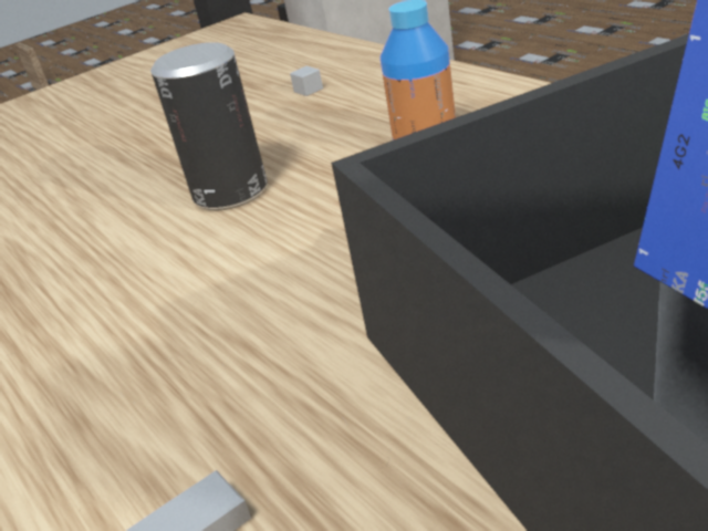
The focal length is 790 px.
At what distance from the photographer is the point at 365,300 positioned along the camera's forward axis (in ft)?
1.480

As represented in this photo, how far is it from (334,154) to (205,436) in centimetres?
34.0

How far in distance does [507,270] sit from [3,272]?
0.399 metres

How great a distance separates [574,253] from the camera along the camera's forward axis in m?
0.506

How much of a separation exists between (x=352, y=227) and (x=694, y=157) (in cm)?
19.9

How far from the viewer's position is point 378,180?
0.387m

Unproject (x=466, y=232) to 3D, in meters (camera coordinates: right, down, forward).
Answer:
(0.066, -0.019, 0.460)

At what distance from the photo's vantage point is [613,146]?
47.8 centimetres

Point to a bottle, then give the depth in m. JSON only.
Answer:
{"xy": [416, 71], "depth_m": 0.619}

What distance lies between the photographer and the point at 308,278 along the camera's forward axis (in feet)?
1.788

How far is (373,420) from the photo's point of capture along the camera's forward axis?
1.378 ft

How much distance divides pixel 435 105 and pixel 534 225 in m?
0.194

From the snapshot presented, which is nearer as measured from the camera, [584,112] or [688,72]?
[688,72]

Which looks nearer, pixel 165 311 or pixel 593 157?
pixel 593 157

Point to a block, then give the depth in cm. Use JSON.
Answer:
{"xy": [306, 81], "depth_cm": 82.7}

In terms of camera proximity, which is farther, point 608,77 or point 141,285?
point 141,285

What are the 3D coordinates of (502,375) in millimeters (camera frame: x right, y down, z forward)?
(58, 43, 308)

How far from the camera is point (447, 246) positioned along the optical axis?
328mm

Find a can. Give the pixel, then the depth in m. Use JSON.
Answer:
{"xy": [210, 125], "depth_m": 0.606}

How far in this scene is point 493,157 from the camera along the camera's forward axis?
443 mm
